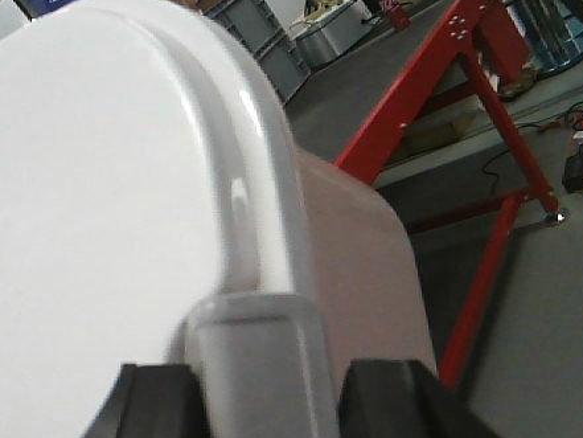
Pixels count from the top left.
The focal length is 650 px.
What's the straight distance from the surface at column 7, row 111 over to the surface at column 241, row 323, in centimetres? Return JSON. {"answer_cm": 8.9}
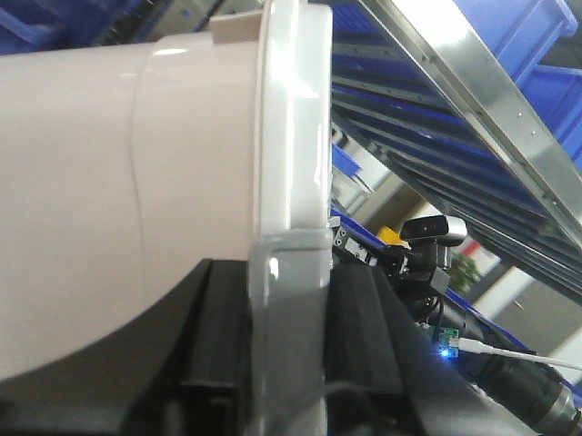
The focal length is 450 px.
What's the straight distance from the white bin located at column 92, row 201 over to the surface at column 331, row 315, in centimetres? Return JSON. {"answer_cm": 9.0}
